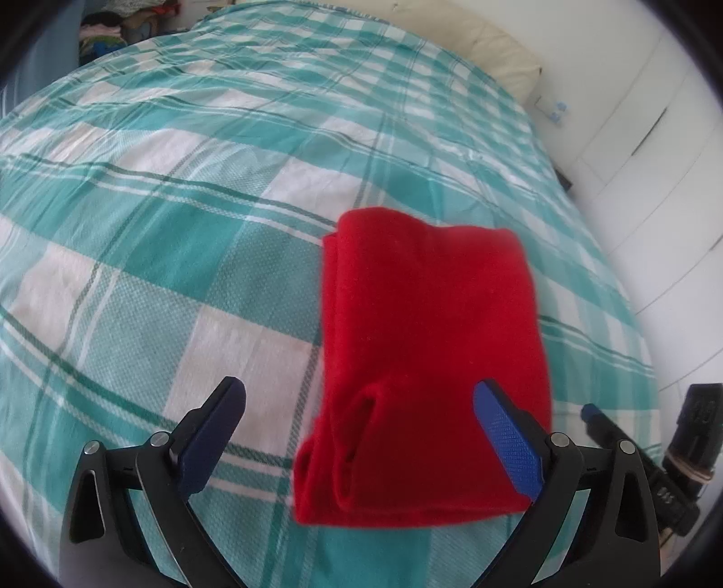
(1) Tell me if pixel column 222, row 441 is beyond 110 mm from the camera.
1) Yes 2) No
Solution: 2
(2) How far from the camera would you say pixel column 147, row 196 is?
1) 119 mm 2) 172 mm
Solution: 2
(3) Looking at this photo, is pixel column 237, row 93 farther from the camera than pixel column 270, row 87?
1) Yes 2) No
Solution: 2
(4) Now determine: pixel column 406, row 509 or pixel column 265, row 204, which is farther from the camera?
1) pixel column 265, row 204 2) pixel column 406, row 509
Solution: 1
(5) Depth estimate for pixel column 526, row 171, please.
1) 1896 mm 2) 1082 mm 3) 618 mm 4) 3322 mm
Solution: 3
